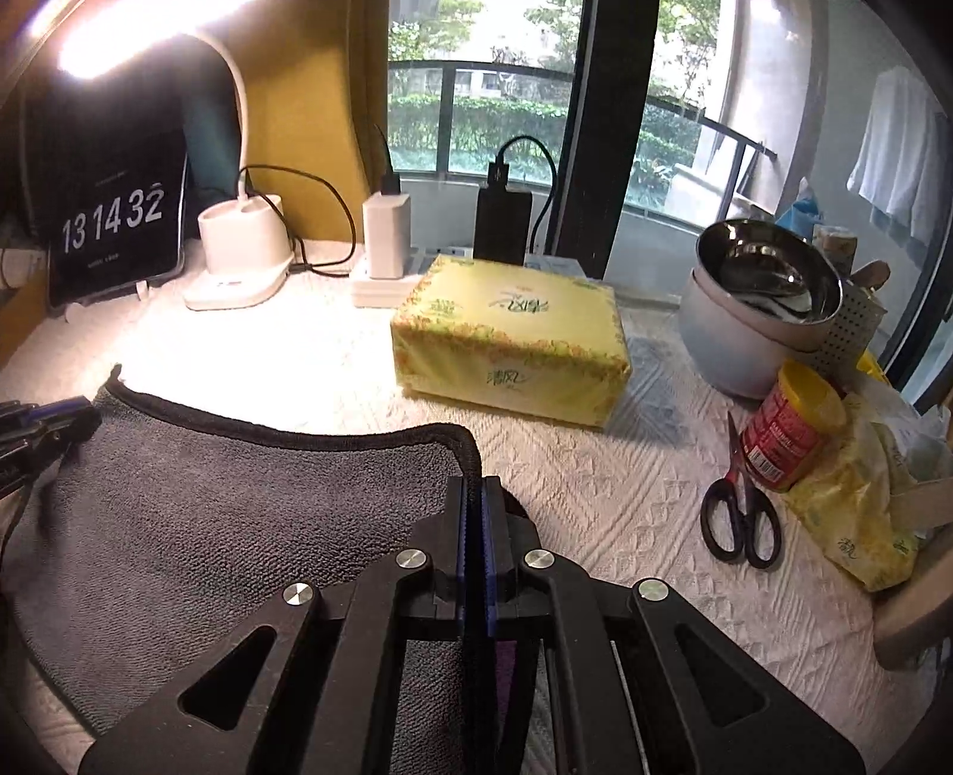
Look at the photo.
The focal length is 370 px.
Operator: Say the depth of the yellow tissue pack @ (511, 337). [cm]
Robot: ~17.2 cm
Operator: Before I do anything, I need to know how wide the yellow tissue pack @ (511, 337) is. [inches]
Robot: ~4.6 in
